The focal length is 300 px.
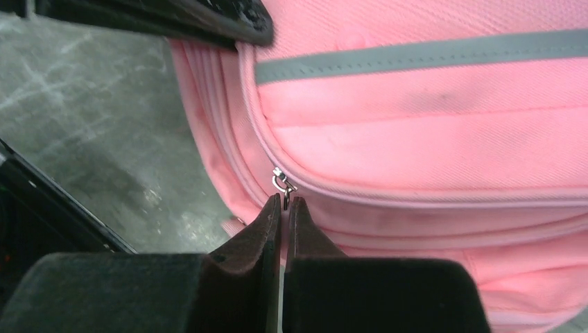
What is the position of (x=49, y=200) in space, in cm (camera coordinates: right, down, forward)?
(-18.8, 2.6, 22.4)

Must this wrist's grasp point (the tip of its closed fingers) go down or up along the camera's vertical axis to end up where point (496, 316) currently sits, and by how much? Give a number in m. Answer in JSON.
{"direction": "down", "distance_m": 0.062}

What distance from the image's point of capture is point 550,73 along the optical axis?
12.2cm

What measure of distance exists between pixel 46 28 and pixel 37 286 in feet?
0.96

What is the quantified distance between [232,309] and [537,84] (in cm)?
14.4

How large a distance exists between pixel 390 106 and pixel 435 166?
1.24 inches

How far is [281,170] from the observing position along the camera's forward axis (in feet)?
0.44

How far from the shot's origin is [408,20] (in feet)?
0.42

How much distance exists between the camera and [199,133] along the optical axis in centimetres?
15.8

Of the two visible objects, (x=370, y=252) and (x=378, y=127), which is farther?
(x=370, y=252)

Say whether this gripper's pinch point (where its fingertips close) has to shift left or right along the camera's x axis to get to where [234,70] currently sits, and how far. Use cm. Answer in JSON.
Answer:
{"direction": "left", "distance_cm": 2.5}

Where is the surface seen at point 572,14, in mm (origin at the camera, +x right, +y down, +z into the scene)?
(109, -60, 119)

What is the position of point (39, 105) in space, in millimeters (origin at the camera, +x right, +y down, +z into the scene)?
(-201, -46, 231)

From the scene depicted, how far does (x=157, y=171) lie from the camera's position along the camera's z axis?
226mm

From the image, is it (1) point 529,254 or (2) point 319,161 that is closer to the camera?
(2) point 319,161

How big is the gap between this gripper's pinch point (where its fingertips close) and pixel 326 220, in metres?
0.03

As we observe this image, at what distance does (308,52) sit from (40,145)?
227mm

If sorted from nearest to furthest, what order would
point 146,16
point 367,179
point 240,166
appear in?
1. point 146,16
2. point 367,179
3. point 240,166

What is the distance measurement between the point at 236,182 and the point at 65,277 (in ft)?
0.44

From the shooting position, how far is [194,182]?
225mm

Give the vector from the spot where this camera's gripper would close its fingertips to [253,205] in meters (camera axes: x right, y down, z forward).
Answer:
(-0.020, 0.004, 0.019)

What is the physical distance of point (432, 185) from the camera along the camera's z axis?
124 millimetres

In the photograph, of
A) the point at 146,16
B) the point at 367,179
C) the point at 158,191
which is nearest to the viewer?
the point at 146,16

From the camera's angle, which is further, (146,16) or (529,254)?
(529,254)

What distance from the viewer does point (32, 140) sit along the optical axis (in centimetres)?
22.8

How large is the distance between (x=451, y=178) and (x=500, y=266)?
0.08 m

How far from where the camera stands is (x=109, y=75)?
232mm
